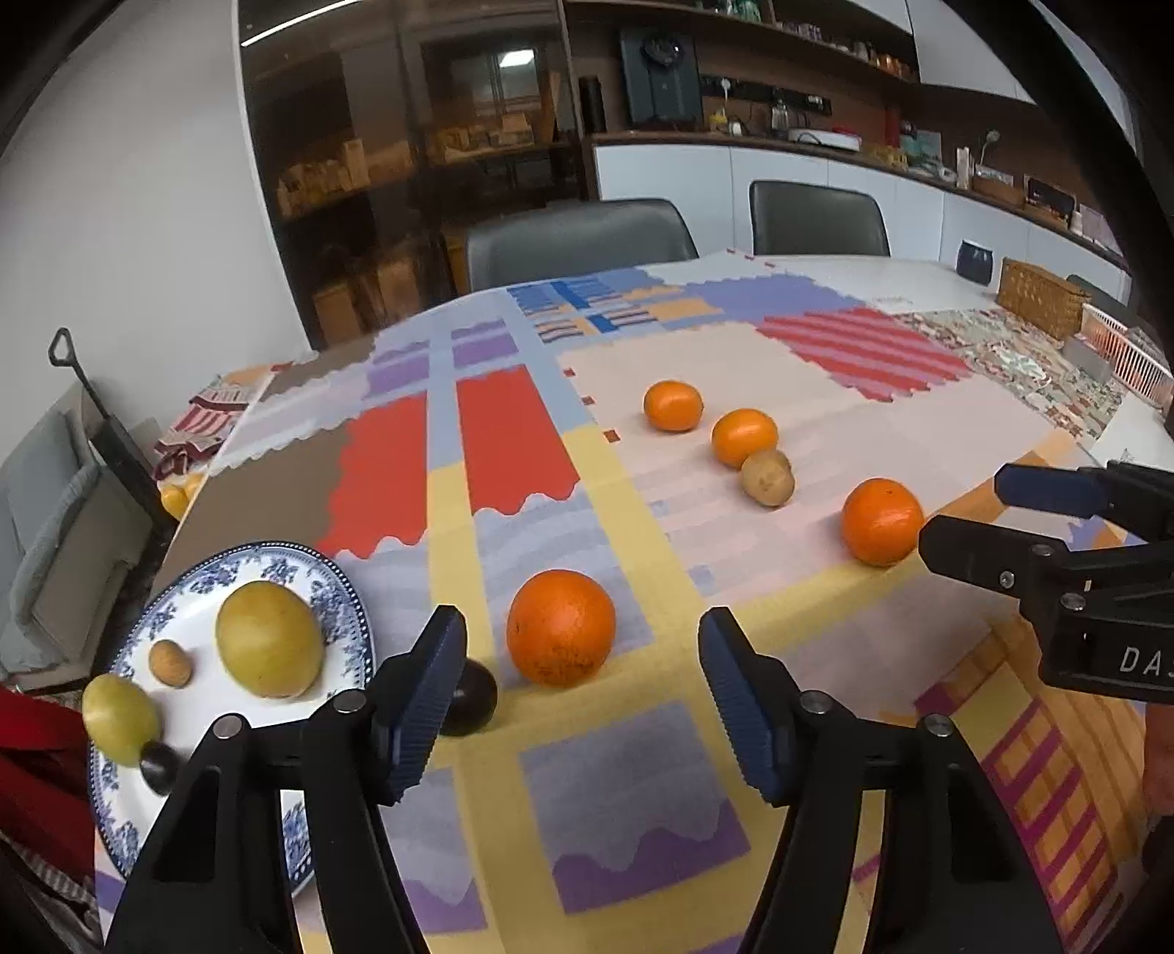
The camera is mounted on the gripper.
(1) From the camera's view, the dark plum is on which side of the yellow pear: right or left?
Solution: right
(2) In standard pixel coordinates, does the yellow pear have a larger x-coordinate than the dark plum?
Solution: no
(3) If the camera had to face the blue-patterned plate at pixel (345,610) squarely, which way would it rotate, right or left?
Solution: left
